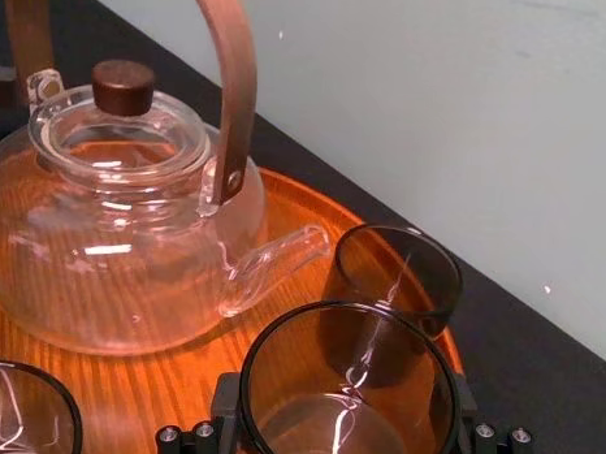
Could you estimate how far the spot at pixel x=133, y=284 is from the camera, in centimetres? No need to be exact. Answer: Maybe 22 centimetres.
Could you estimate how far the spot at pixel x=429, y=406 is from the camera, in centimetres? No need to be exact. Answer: Maybe 17 centimetres.
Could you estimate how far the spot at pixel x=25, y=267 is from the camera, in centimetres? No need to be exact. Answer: Maybe 22 centimetres.
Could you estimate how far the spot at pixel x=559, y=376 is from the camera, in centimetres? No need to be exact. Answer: Maybe 30 centimetres.
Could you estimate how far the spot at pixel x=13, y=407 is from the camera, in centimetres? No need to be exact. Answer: Maybe 19 centimetres.
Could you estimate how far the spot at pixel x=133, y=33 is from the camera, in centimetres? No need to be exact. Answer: Maybe 61 centimetres.
